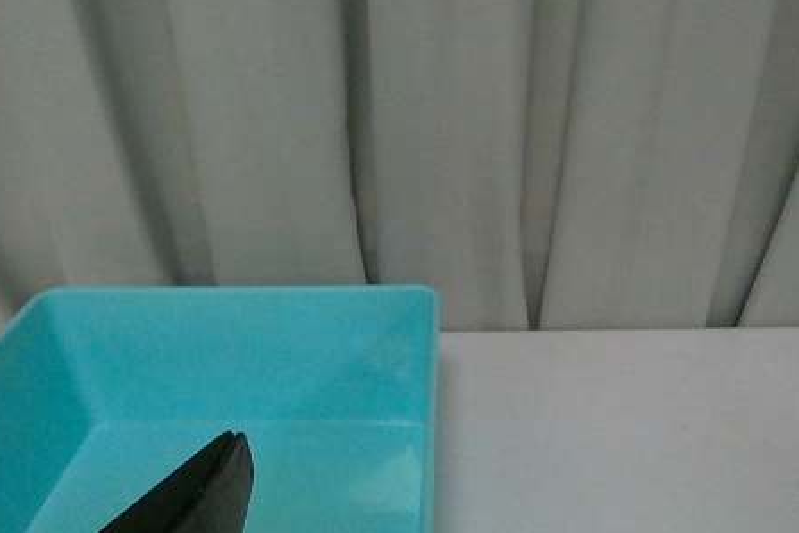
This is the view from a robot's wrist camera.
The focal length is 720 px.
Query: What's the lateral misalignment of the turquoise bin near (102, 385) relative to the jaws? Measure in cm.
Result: left by 24.2 centimeters
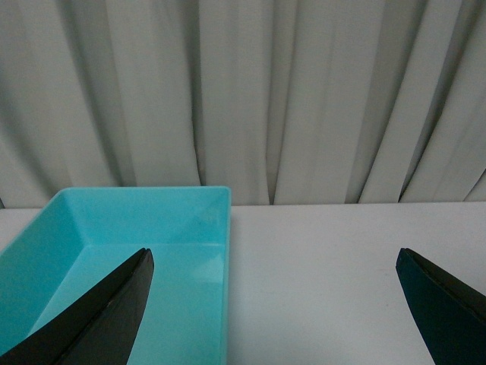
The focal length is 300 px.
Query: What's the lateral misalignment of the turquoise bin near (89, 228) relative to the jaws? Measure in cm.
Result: left by 24.2 centimeters
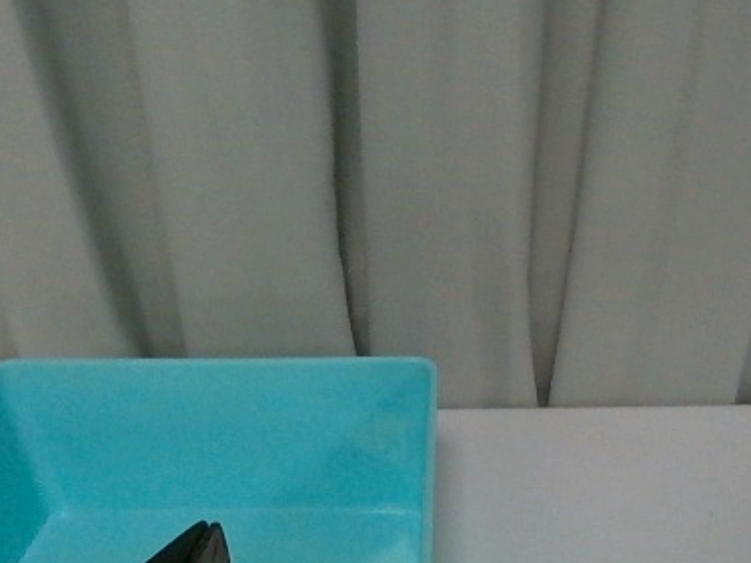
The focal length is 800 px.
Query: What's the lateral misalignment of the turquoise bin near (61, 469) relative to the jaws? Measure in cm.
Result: left by 24.2 centimeters
